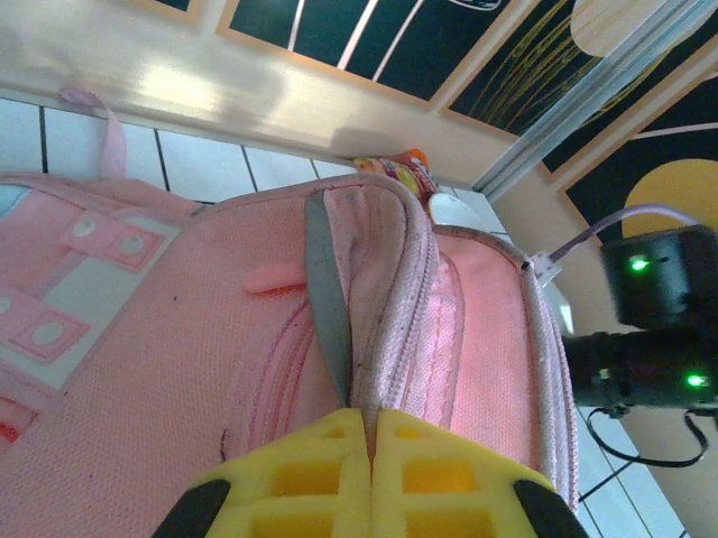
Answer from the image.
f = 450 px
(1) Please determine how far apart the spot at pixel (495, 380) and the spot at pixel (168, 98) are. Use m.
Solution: 0.492
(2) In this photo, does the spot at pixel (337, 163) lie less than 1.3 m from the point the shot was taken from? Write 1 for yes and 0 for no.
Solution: 1
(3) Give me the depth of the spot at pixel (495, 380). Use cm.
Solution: 11.8
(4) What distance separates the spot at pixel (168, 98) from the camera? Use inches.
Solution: 19.1
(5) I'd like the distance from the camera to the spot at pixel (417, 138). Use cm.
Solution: 70.6
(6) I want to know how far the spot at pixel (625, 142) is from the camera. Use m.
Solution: 0.721
